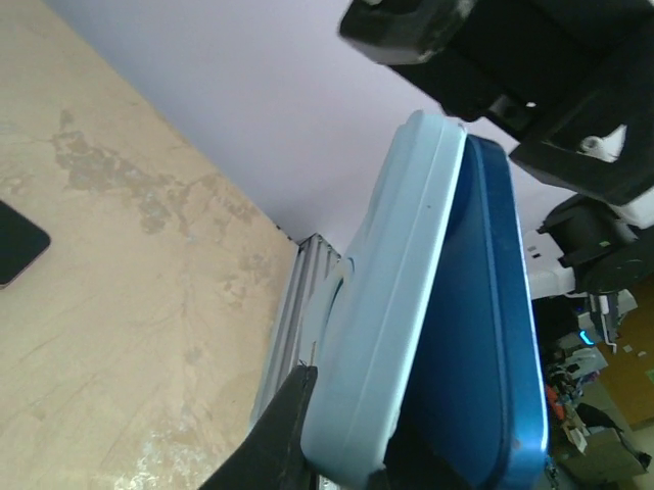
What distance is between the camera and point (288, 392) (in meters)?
0.077

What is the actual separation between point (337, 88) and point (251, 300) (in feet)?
1.202

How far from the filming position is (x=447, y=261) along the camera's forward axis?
0.250 ft

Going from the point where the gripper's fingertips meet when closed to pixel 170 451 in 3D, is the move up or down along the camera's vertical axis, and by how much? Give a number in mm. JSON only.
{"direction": "down", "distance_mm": 140}

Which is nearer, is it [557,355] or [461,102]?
[461,102]

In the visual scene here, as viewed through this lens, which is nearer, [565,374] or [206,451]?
[206,451]

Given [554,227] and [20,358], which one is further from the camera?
[554,227]

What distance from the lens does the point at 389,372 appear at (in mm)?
55

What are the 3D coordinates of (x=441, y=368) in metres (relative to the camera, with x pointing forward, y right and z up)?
(0.068, 0.019, -0.021)

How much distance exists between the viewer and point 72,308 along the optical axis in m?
0.335

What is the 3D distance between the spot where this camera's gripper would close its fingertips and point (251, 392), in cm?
38.0

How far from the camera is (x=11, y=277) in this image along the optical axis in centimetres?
30.5

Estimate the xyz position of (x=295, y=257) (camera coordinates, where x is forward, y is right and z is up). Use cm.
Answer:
(70.2, -5.7, -2.0)

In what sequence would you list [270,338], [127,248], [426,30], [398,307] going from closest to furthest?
[398,307] → [426,30] → [127,248] → [270,338]

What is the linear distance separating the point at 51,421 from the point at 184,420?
10.9cm

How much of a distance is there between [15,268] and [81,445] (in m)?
0.145

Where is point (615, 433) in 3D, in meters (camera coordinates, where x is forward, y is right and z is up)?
(3.993, 2.904, -1.893)

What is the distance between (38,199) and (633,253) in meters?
0.560

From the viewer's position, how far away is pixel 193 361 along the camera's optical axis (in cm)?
40.3

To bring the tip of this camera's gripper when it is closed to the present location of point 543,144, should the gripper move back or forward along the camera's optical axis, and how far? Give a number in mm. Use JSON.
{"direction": "forward", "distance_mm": 55}

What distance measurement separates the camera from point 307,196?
0.757 metres

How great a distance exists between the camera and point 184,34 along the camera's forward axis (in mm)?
609

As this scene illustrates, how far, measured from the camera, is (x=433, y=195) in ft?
0.229

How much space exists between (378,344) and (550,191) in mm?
790

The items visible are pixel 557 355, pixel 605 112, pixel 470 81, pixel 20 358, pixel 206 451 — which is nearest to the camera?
pixel 605 112

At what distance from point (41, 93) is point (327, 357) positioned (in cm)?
53.4

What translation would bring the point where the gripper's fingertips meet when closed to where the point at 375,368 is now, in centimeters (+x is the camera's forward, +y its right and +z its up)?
(-4.0, 0.5, 1.7)
